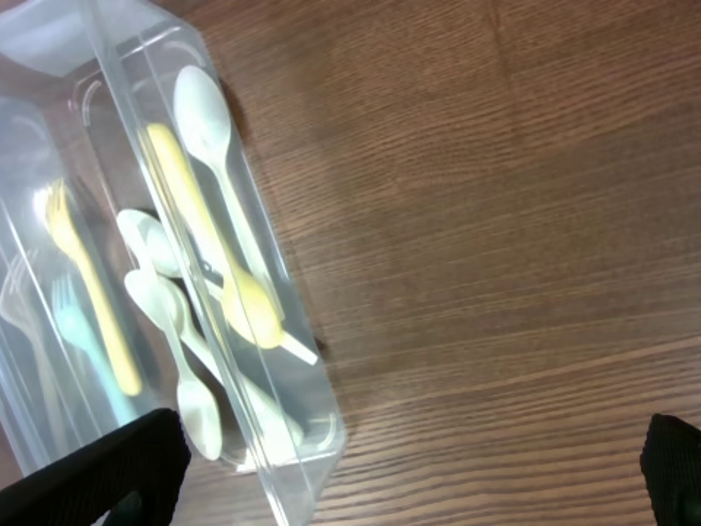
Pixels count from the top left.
Give me the side offset to the yellow spoon near (257, 326), measured from the fingertips. (Unit: mm)
=> left 98 mm
How far past the fingertips, in the pointing direction, is the yellow spoon near (257, 326)? (Unit: mm)
=> 180 mm
